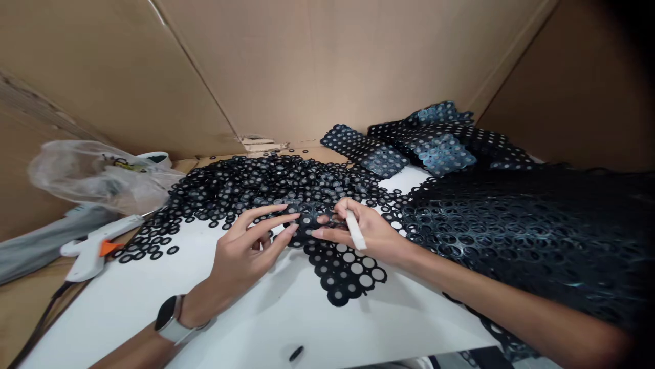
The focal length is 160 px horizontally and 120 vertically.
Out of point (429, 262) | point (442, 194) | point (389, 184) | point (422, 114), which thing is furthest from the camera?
point (422, 114)

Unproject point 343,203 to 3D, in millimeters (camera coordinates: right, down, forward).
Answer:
(36, 44, 258)

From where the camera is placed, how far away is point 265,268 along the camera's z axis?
0.21 m

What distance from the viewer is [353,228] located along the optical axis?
0.22 metres

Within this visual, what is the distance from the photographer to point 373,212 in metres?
0.24

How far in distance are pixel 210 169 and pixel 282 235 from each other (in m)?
0.32

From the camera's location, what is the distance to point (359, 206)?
9.65 inches

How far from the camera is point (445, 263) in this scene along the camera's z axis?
18.9cm

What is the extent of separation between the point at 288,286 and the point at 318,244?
0.09m

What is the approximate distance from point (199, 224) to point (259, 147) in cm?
36.9

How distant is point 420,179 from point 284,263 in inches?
15.72

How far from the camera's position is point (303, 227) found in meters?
0.25

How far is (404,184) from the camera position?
40.7cm

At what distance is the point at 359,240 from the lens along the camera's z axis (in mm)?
194

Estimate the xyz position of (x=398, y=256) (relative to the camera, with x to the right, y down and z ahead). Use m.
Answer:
(0.093, 0.119, 0.196)

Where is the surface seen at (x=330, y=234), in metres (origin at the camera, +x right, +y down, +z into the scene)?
(0.014, 0.096, 0.228)

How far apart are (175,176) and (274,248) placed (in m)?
0.41

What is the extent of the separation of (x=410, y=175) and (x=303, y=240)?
1.149 feet

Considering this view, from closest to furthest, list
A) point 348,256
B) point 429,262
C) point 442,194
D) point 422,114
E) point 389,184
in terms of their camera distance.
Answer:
point 429,262 < point 348,256 < point 442,194 < point 389,184 < point 422,114

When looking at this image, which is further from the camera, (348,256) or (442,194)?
(442,194)

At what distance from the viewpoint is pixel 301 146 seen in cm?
55.7

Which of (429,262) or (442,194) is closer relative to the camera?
(429,262)

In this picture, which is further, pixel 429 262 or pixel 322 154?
pixel 322 154
